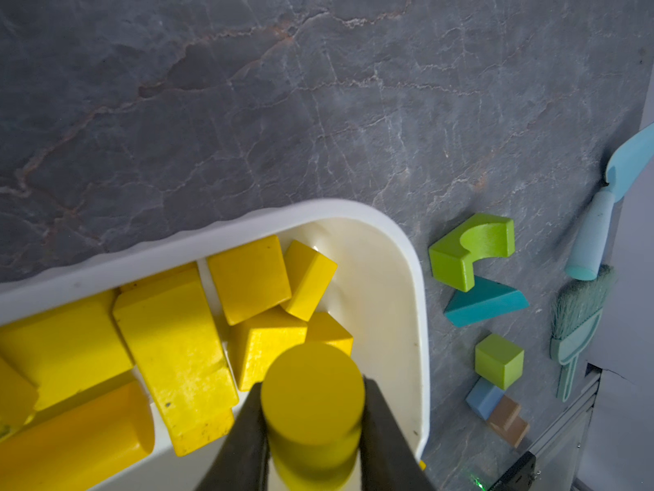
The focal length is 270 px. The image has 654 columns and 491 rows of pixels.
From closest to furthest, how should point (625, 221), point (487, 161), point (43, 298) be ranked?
1. point (43, 298)
2. point (487, 161)
3. point (625, 221)

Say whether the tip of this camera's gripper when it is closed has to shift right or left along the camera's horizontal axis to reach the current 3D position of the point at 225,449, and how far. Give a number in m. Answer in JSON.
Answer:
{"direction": "left", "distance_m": 0.017}

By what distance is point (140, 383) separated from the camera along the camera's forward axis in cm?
11.9

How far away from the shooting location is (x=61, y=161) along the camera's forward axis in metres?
0.098

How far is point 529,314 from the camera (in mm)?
330

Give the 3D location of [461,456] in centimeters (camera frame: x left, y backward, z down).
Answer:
(-15.1, -32.7, 22.4)

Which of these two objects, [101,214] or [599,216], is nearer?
[101,214]

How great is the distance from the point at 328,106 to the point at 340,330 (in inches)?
4.50

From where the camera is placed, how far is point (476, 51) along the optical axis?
19.6cm

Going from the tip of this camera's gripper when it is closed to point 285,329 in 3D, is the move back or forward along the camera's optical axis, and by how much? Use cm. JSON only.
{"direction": "forward", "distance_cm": 3.2}

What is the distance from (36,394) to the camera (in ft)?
0.275

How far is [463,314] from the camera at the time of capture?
0.245 m

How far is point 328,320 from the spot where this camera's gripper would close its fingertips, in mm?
61

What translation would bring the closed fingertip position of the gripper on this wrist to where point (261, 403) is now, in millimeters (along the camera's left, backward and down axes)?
(11, 22, -10)

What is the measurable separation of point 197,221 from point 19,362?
0.244 feet

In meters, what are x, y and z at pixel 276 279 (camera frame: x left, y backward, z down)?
(0.023, -0.120, 0.014)

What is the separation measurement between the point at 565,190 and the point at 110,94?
390 millimetres

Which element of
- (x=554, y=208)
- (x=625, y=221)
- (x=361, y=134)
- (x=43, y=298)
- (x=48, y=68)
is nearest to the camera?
(x=43, y=298)

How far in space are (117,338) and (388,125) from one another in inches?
6.69

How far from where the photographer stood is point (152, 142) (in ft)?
0.368

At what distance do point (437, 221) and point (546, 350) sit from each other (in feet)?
0.975

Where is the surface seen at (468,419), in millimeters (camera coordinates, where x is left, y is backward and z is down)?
(-153, -315, 177)

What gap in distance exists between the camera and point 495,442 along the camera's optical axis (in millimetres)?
365

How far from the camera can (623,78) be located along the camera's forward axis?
0.315 meters

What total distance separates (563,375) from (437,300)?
0.336 m

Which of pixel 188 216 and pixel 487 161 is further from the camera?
pixel 487 161

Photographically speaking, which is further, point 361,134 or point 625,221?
point 625,221
